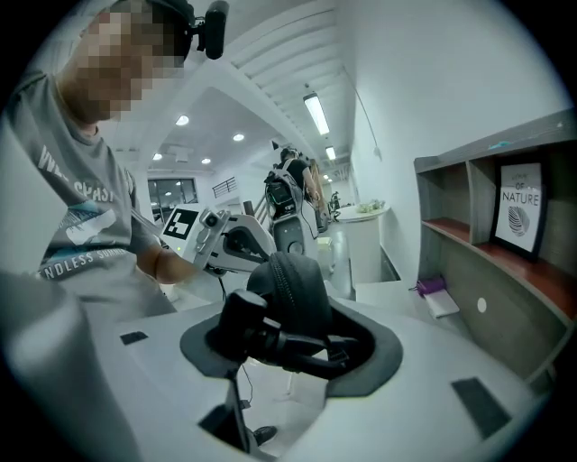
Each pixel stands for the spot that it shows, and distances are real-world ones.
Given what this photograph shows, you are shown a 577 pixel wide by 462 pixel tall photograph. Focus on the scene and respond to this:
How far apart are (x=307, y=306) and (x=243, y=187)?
11.498 ft

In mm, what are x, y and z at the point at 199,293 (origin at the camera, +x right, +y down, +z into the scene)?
(-1532, 1060, 1985)

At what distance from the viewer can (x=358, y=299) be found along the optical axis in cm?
59.8

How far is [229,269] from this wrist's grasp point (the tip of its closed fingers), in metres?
0.095

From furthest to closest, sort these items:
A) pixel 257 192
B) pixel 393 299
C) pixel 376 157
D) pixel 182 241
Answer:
pixel 257 192 > pixel 376 157 > pixel 393 299 > pixel 182 241

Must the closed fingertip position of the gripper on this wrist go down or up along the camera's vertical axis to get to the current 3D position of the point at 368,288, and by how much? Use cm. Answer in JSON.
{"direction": "down", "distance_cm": 25.2}

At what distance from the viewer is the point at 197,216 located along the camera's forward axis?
0.180 meters

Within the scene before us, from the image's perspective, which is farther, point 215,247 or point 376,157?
point 376,157

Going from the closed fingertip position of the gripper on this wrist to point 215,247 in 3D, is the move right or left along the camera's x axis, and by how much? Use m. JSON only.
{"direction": "left", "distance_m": 0.101}

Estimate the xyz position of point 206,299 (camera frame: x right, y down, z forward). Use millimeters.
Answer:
(-1284, 1040, 1801)

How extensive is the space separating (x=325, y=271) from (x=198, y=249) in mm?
2012

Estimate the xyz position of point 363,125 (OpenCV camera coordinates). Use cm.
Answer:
(99.4, -140.9, 139.7)

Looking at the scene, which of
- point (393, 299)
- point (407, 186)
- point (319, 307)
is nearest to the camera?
point (319, 307)

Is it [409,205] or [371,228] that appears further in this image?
[371,228]

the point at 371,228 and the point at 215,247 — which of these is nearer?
the point at 215,247

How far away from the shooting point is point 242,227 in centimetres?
19.3

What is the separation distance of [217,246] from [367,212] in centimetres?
118.9

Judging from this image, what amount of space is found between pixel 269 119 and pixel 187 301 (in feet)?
10.732

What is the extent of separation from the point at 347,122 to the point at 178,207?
3528 mm

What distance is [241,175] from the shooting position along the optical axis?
10.357 feet

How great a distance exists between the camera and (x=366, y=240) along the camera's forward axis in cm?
105.4

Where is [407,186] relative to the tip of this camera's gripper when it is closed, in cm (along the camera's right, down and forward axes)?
(85.1, -38.0, 65.8)

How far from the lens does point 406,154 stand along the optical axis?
64.9 centimetres

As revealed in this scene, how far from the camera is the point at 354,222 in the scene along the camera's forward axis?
1043 mm

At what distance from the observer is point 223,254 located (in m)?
0.181

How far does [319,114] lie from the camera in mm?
1634

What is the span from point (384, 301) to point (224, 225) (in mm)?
719
